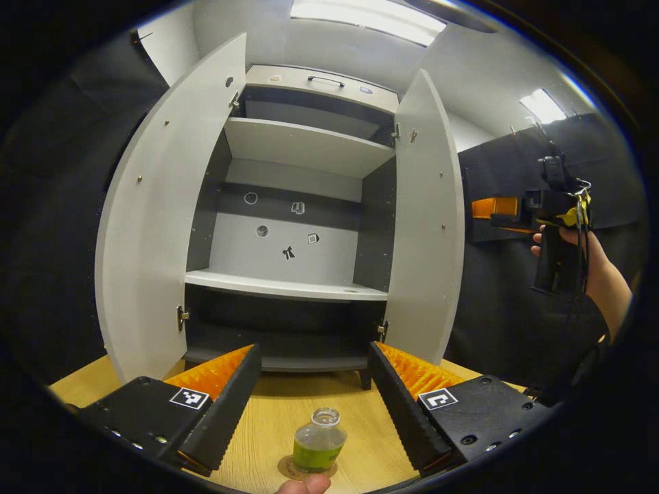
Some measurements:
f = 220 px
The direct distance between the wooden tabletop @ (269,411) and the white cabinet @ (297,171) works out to 0.780m.
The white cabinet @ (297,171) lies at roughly 0.685m from the camera.
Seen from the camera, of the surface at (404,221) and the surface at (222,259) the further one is the surface at (222,259).
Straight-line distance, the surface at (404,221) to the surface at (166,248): 0.463m.
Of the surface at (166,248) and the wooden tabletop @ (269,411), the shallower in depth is the surface at (166,248).
